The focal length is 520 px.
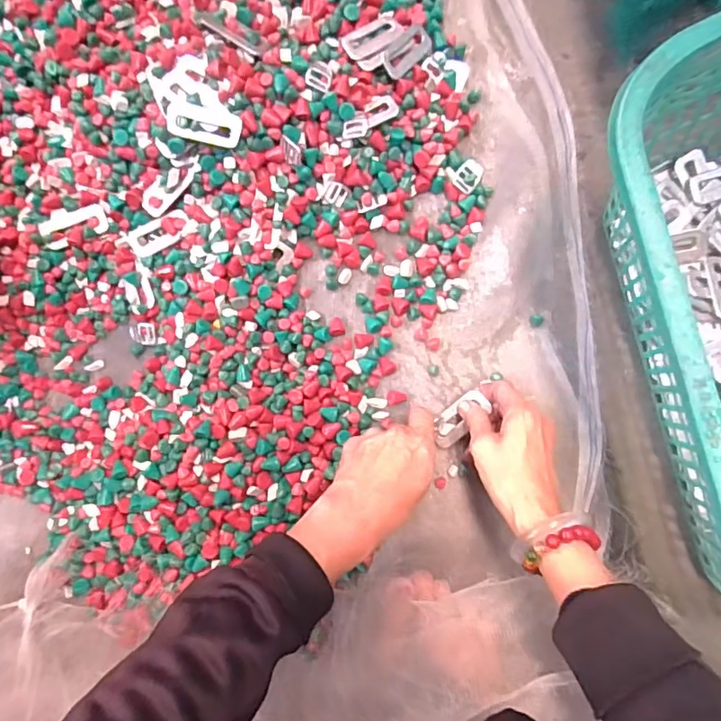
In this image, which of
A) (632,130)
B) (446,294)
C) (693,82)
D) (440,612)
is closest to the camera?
(632,130)

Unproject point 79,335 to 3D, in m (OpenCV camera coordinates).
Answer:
(-0.273, -0.024, 0.502)

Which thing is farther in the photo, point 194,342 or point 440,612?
point 194,342

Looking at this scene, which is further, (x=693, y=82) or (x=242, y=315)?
(x=242, y=315)

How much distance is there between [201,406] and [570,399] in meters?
0.332

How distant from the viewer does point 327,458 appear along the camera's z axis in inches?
18.24

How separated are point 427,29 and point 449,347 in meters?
0.299

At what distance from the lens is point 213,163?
1.497 ft

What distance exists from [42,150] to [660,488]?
63.2 cm

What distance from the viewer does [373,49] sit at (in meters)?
0.460

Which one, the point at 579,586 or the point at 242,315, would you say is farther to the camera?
the point at 242,315

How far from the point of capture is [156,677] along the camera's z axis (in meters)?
0.259

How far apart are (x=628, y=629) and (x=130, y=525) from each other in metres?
0.399

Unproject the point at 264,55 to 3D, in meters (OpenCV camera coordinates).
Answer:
(-0.082, -0.260, 0.442)

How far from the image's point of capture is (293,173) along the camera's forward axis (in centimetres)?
46.7

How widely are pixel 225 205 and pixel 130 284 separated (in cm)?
12.0

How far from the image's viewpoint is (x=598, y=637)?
0.324 m

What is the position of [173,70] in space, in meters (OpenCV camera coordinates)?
(-0.159, -0.246, 0.440)

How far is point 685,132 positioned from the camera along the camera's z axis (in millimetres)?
418

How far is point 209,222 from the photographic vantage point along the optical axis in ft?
1.556

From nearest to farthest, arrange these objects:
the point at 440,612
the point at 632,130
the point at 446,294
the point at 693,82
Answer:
the point at 632,130 → the point at 693,82 → the point at 440,612 → the point at 446,294

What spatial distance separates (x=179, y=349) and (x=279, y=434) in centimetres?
12.5

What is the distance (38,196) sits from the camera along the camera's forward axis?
0.475 metres
